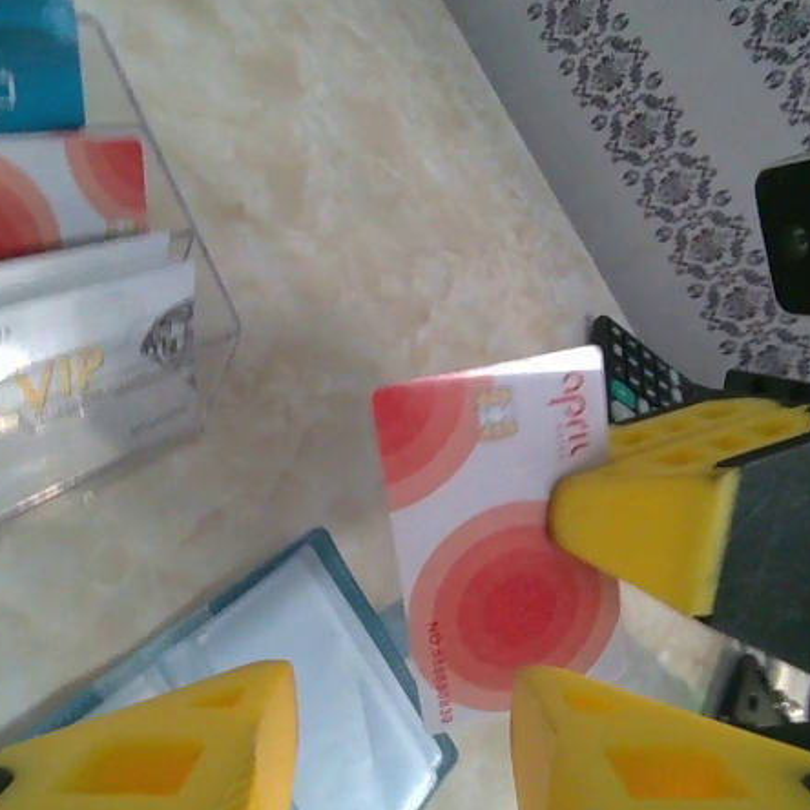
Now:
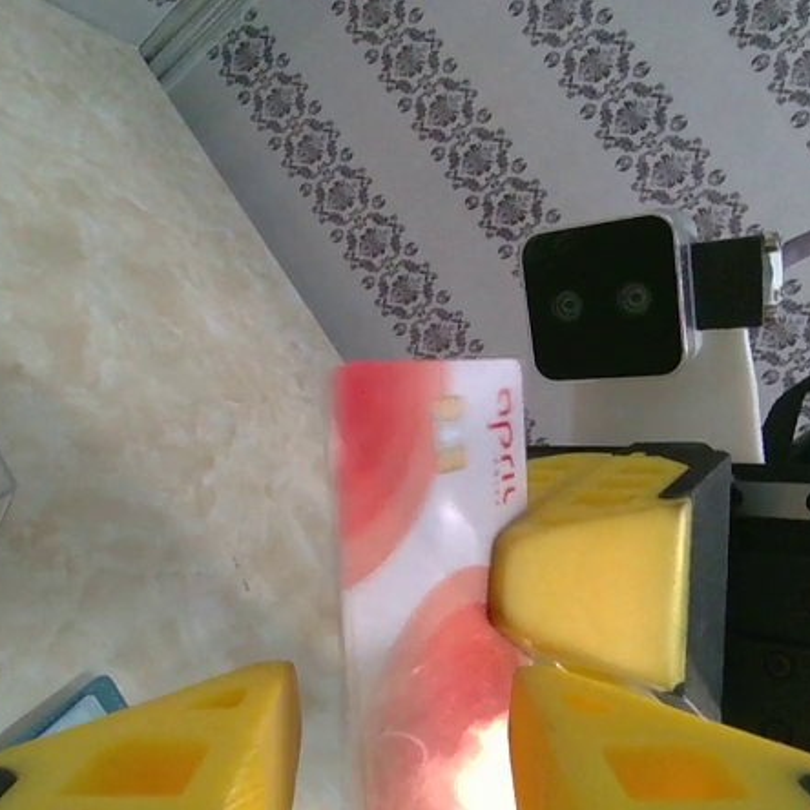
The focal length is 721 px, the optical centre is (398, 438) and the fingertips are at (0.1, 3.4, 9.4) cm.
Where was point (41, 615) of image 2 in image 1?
[263, 461]
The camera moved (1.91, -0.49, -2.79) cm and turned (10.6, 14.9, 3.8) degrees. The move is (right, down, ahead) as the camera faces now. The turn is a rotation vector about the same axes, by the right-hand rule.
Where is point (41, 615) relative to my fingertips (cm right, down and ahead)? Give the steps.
In image 1: (263, 461)
Lens distortion: small, but the point shifts too little to triangulate reliably
Estimated depth ≈ 26.9 cm
Right of the camera ≈ -13.5 cm
Down from the camera ≈ 6.7 cm
Offset = (right, down, depth) - fingertips = (-13.5, 6.7, 26.9) - (0.1, 3.4, 9.4) = (-13.6, 3.3, 17.5) cm
Between the fingers? no
